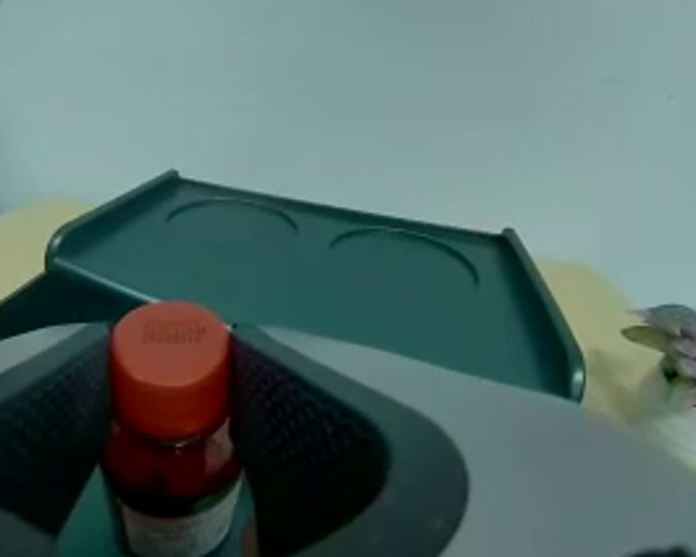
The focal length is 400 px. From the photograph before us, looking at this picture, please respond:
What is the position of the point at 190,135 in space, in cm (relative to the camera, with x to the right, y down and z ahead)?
(-14.1, -12.9, 33.4)

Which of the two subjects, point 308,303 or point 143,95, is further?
point 143,95

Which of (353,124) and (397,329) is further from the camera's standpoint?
(353,124)

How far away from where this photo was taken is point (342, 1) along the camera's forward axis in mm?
287

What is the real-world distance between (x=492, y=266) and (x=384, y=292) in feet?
0.234

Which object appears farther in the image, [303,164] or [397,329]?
[303,164]

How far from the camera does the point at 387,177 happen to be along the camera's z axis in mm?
367

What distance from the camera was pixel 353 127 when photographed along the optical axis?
34.2 centimetres

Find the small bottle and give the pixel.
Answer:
(174, 442)

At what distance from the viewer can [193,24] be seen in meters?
0.282

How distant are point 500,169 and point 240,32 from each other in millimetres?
264

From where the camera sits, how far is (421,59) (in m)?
0.318

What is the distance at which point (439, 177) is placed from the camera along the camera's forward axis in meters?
0.371

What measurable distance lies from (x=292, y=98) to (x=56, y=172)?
0.277 meters

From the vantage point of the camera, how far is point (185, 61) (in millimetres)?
298

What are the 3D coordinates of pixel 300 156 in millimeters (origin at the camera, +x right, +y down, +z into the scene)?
(-38, -107, 352)

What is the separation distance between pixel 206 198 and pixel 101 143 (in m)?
0.188

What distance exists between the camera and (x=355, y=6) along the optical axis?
29.1 centimetres
